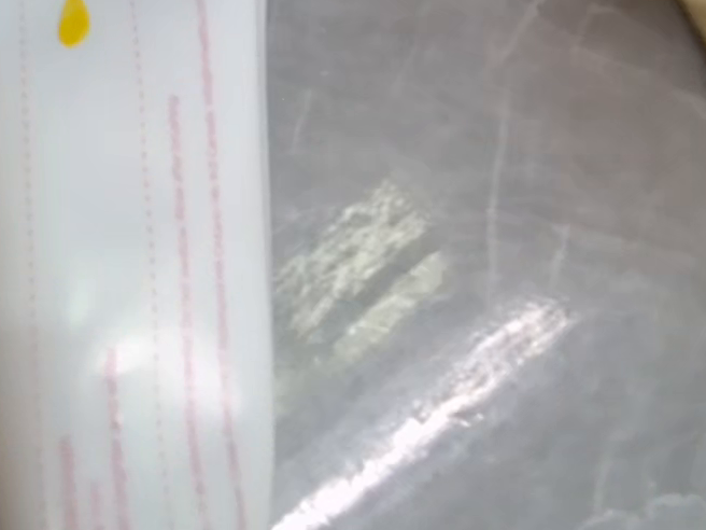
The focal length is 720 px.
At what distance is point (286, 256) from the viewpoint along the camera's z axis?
4.21 inches

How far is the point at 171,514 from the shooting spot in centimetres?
8.7

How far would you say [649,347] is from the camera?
0.13 metres

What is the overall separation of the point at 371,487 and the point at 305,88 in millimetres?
56

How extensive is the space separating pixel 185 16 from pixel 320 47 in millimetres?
22

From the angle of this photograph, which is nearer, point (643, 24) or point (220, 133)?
point (220, 133)

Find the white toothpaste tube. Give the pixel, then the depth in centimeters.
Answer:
[100,229], 8.7 centimeters

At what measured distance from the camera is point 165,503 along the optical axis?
87 millimetres

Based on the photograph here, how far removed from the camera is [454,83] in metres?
0.12

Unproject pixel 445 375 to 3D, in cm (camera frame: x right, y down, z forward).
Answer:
(1.2, 1.5, 11.6)

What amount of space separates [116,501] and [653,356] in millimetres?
87

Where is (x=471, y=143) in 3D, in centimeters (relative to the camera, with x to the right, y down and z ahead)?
(1.7, -1.8, 11.9)

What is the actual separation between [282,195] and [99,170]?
0.03m

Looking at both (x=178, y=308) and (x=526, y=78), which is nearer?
(x=178, y=308)

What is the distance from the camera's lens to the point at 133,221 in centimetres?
8.9

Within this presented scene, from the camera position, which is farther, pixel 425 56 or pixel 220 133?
pixel 425 56

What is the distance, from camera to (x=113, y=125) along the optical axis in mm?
89

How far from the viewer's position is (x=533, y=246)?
4.81 inches
